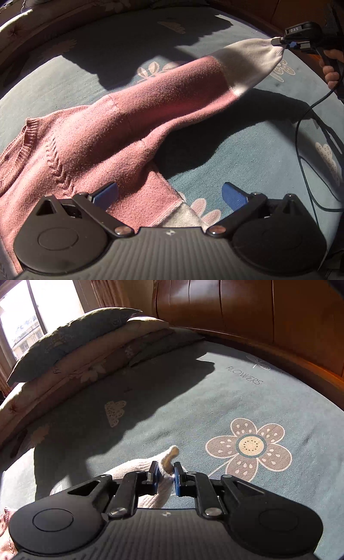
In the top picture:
Work out which of the white cuff located at [251, 63] and the pink knitted sweater located at [90, 146] is closer to the camera. Tell me briefly. Answer: It looks like the pink knitted sweater is nearer.
The point at [162, 59] is it farther from camera than the blue-grey bed sheet located at [247, 163]? Reply YES or NO. Answer: YES
Hey, which is nearer the camera, the point at [97, 72] or the point at [100, 181]? Tell me briefly. Answer: The point at [100, 181] is closest.
The pink knitted sweater located at [90, 146] to the blue-grey bed sheet located at [247, 163], how far? Tell me briefly. Answer: That's roughly 22.2 cm.
How far is the point at [303, 132] beyond the point at [285, 181] as seen from the camera? Tell me briefly. Answer: I'd say 5.7 cm.
